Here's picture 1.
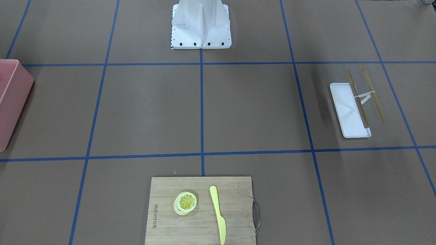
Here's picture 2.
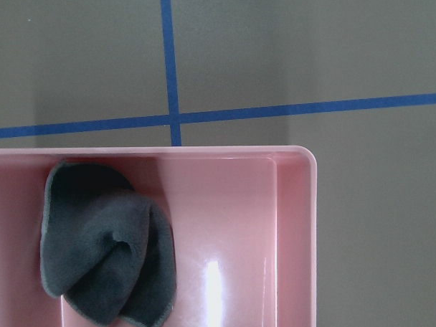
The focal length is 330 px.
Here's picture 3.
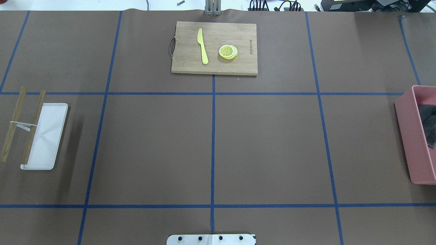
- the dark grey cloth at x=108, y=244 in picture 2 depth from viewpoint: 0.280 m
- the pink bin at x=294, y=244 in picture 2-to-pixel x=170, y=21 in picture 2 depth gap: 0.049 m
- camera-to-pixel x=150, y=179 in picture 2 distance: 0.331 m
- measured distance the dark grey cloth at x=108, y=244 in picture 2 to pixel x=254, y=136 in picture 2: 0.168 m
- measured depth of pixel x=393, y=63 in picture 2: 0.323 m
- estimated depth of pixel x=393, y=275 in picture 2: 0.335 m
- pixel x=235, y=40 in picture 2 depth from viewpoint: 0.324 m
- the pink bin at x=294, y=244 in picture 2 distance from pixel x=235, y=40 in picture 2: 0.200 m
